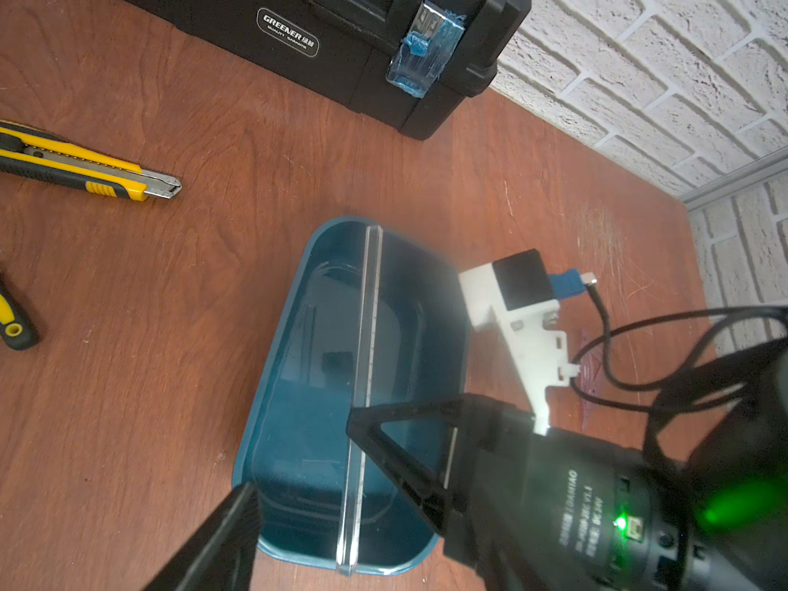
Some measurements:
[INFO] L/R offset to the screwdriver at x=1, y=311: Left 24.9cm.
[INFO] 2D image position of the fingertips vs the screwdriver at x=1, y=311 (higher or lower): Lower.
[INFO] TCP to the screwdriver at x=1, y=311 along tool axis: 13.3cm.
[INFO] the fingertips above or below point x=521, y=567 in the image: Above.
